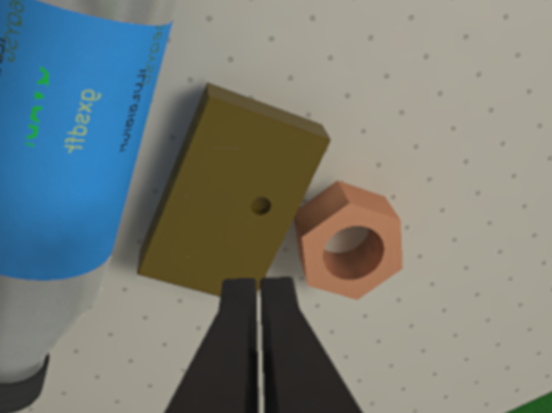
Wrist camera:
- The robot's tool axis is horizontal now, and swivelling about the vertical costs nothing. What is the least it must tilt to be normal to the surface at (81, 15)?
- 84°.
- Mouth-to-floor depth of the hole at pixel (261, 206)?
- 5 mm.
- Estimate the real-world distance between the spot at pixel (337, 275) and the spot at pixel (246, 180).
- 55 mm.
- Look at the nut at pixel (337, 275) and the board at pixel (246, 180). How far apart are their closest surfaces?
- 5 mm.
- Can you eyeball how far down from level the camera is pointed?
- 61°.
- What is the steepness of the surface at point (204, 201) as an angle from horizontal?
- 0°.
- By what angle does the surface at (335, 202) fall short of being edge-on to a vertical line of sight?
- 1°.
